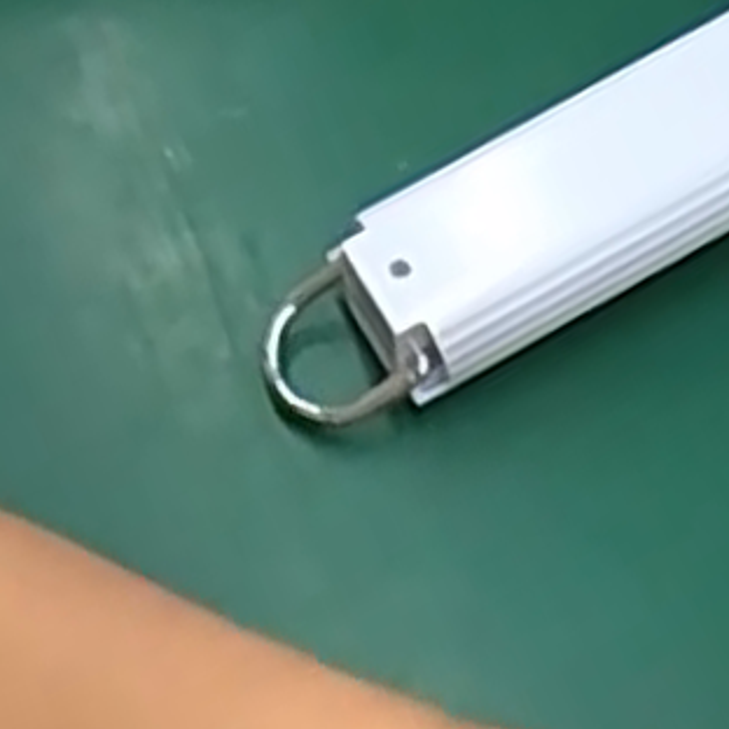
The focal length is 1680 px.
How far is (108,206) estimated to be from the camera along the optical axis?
36.7 centimetres

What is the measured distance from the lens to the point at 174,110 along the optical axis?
0.379m

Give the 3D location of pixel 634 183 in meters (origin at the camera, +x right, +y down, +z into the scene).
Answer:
(0.054, -0.036, 0.330)

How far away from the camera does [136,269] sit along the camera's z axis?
362mm

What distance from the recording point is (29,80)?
0.389 metres

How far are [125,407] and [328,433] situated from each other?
0.138 ft

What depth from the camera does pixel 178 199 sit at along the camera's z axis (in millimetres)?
369

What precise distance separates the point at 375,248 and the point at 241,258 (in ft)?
0.142

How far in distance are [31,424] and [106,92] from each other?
0.085 metres

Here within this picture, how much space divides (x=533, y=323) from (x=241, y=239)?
0.071 metres

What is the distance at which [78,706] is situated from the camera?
0.741ft

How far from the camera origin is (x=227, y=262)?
0.365 metres

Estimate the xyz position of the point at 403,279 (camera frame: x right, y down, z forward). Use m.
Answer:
(0.008, -0.017, 0.331)

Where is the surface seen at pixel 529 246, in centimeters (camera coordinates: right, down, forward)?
(3.3, -2.3, 32.9)

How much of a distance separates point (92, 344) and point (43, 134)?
56 millimetres

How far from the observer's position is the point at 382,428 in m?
0.344

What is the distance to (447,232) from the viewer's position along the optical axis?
1.103ft
